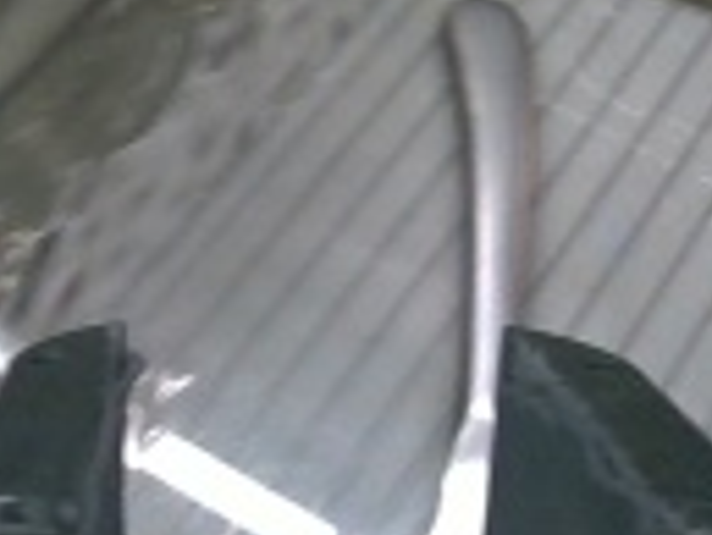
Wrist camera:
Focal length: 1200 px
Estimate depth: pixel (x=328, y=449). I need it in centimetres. about 22.6 cm
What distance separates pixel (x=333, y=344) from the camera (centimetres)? about 23.8 cm
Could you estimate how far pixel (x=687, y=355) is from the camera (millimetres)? about 240 mm
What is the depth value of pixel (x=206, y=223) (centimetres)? about 25.2 cm
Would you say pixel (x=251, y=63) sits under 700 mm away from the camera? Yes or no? yes
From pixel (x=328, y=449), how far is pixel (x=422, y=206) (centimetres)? about 5.9 cm
